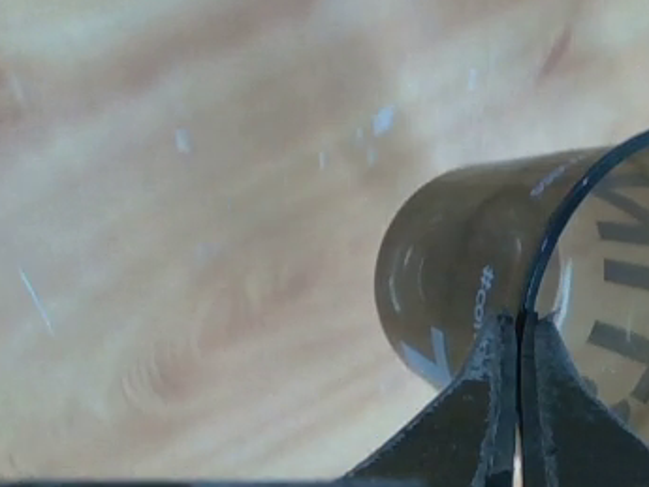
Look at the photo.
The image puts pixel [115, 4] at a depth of 28.9cm.
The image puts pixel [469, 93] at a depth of 31.0cm.
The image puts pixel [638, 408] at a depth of 19.2cm.
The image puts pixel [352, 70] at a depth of 30.3cm.
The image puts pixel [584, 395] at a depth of 9.9cm.
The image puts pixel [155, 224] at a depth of 30.4cm.
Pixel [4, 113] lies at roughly 29.1cm from the camera.
